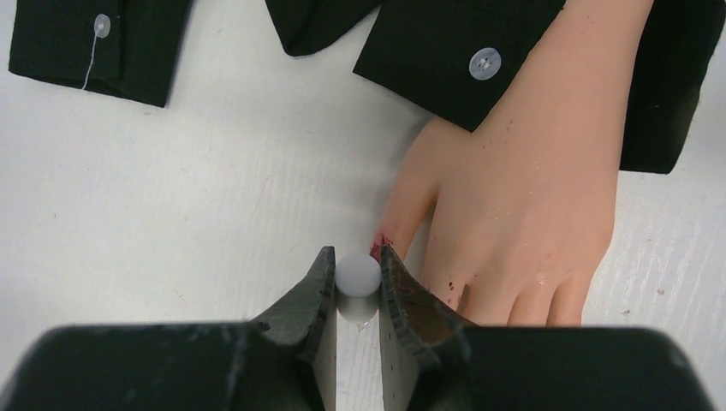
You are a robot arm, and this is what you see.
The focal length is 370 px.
Tell me the distance from the camera to the black sleeve located at column 445, row 43.
A. 141 mm B. 240 mm C. 83 mm
Answer:
A
What's the depth to the spot at pixel column 149, row 32?
A. 45 mm B. 72 mm C. 114 mm D. 181 mm
Answer:
D
How much further from the lens than the white round brush cap located at column 357, row 274 is the spot at pixel column 229, row 274?
A. 38 mm B. 18 mm C. 79 mm
Answer:
C
